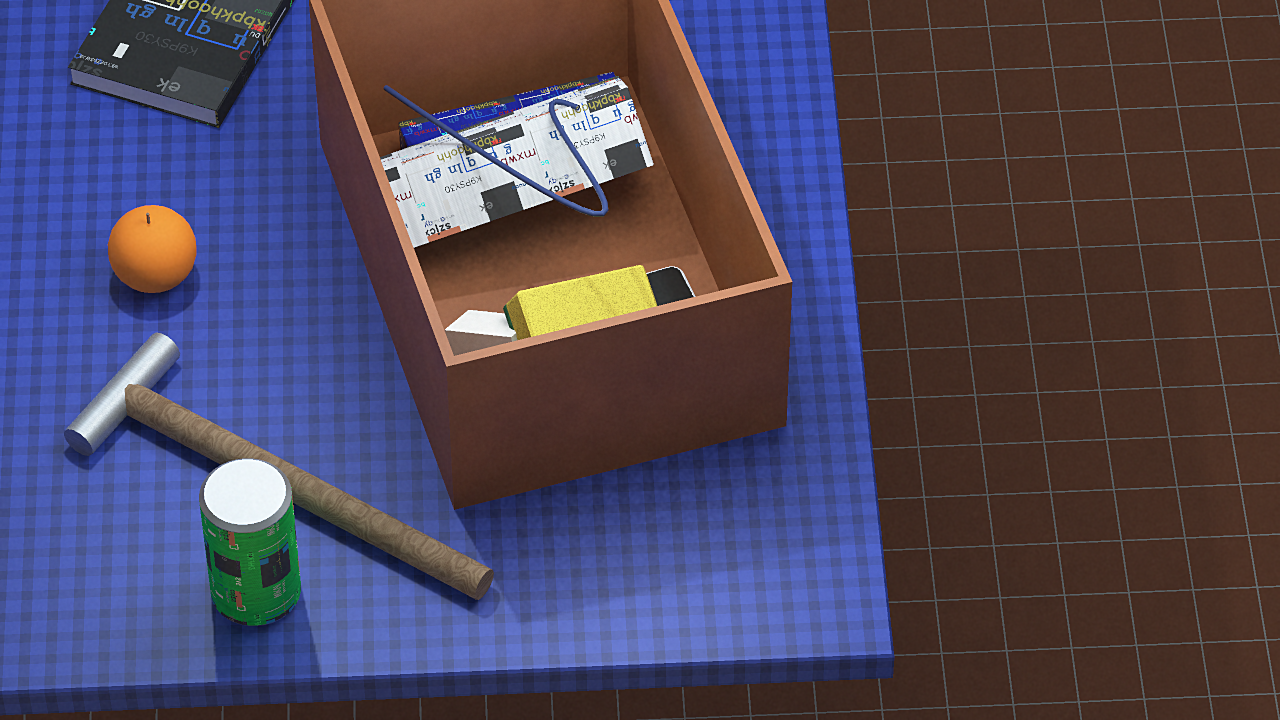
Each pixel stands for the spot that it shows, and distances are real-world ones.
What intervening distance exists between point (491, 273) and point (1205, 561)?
99.6 centimetres

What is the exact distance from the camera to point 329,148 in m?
3.569

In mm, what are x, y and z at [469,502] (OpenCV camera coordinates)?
(-126, 106, 3383)

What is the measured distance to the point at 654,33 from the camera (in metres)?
3.516

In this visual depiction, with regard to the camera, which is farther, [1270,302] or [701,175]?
[1270,302]

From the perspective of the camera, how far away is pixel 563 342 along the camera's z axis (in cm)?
327.2

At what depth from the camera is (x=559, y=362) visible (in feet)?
10.789

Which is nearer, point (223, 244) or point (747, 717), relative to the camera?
point (223, 244)

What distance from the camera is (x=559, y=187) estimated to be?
11.420 ft

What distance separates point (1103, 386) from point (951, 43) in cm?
46.3

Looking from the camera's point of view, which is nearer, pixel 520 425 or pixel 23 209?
pixel 520 425

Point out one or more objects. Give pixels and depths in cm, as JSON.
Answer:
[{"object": "box", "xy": [527, 143], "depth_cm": 347.2}, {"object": "can", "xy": [250, 541], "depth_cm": 323.4}]

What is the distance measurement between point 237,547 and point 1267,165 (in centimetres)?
162.7

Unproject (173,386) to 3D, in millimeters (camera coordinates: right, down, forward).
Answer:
(-353, 20, 3457)

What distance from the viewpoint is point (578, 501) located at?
11.120ft

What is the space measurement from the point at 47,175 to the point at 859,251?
3.673ft

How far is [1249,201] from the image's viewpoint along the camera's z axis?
14.824ft

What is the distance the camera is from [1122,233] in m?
4.492
